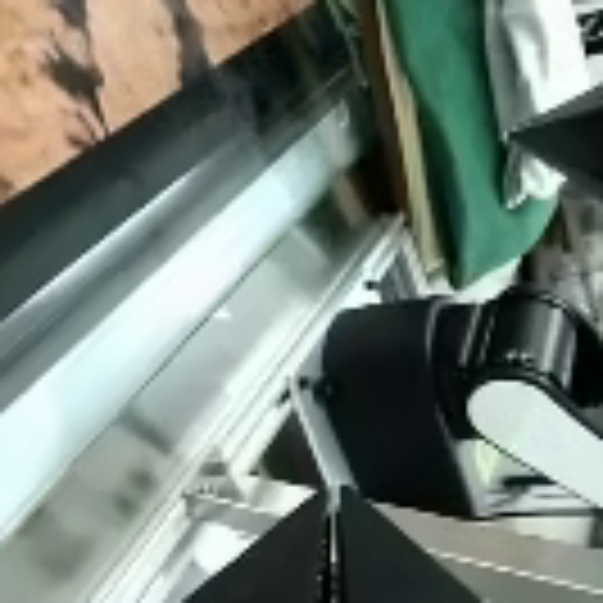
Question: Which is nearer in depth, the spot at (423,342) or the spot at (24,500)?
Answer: spot at (24,500)

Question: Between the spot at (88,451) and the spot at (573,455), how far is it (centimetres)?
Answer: 27.9

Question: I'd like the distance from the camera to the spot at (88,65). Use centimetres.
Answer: 53.5

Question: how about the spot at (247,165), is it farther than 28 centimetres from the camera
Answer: yes

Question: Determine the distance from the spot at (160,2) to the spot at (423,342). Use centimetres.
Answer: 23.7

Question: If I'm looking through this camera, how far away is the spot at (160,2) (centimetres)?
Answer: 60.0

